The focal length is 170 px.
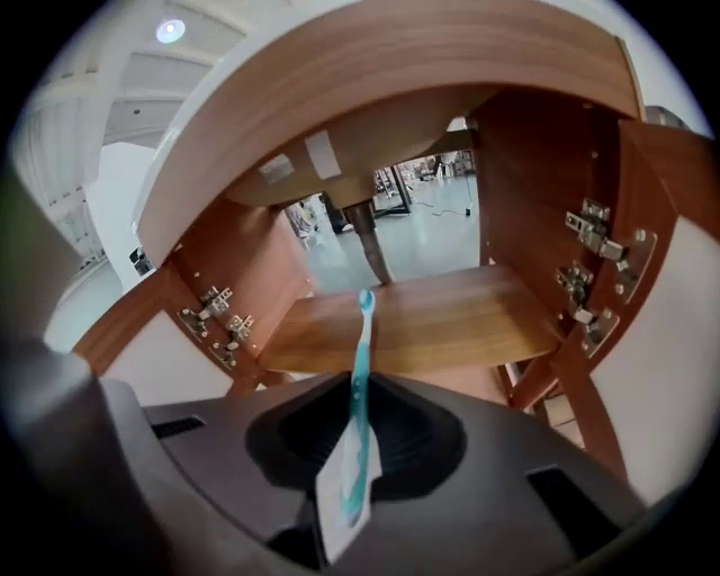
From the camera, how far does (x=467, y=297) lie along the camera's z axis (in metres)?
0.277

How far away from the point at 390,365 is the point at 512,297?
235mm

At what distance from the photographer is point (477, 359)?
0.189 metres

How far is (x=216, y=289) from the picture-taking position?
25.8 centimetres

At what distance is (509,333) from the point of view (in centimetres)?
19.4

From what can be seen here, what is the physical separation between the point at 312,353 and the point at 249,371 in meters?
0.136

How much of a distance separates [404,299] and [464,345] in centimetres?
14.8

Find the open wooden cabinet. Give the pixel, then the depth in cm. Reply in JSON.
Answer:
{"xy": [428, 320], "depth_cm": 27.2}

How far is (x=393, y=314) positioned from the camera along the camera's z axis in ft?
1.020

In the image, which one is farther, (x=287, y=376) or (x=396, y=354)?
(x=287, y=376)

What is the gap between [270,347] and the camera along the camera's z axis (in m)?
0.340

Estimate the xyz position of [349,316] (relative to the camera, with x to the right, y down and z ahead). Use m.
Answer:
(-0.027, 0.059, 0.348)

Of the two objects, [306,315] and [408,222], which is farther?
[408,222]

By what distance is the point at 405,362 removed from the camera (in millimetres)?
226

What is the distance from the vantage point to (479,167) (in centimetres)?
30.5

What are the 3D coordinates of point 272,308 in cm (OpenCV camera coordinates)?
(-22.2, 5.1, 39.0)

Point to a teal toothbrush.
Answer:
(361,378)

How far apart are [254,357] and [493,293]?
478 mm

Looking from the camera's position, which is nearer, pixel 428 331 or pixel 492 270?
pixel 428 331
